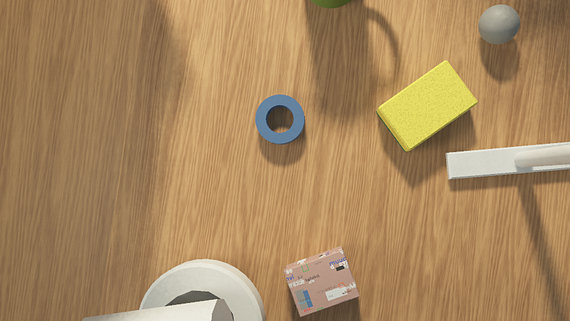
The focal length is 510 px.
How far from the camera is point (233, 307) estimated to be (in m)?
0.57

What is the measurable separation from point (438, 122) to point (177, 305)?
0.33m

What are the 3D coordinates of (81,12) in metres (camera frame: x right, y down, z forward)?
(-0.643, -0.468, 1.623)

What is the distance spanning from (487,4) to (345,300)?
14.66 inches

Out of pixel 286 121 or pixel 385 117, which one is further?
pixel 286 121

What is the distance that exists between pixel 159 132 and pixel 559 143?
45.8 centimetres

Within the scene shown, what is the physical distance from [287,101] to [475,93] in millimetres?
217

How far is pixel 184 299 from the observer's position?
1.733 feet

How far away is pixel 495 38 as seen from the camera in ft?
1.83

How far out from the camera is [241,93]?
0.61m

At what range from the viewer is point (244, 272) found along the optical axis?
60.2cm

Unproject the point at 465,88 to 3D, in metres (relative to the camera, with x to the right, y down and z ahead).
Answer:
(0.196, -0.078, 0.557)

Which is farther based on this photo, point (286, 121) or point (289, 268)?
point (286, 121)

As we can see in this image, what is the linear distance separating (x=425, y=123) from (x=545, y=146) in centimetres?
13.9

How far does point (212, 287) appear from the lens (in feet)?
1.87

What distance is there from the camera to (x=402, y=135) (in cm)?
56.1

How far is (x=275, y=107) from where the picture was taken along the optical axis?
0.60 meters

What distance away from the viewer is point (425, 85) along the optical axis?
561 mm

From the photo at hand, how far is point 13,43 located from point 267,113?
1384mm

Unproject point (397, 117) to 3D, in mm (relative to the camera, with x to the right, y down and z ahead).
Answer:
(123, -48, 562)

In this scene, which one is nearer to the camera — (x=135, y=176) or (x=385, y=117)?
(x=385, y=117)
